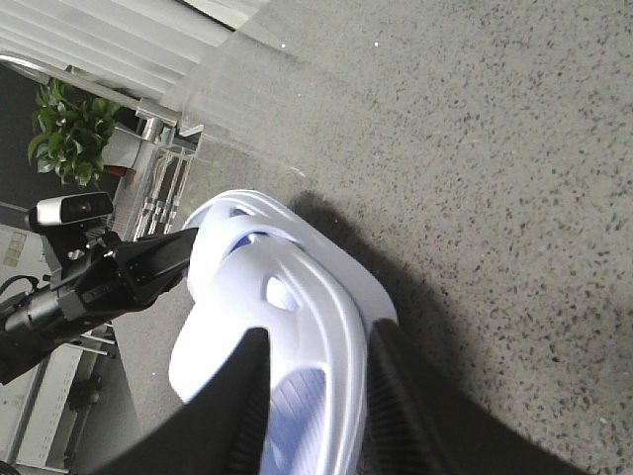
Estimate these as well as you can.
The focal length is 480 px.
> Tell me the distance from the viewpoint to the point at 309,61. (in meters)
That's 0.511 m.
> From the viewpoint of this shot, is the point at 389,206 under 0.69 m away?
yes
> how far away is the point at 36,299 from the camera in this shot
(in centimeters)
I'd say 42.6 cm.
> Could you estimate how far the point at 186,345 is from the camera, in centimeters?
Close to 25.9 cm.
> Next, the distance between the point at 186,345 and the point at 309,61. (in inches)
Estimated: 13.8 in.
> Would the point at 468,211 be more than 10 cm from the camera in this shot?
yes
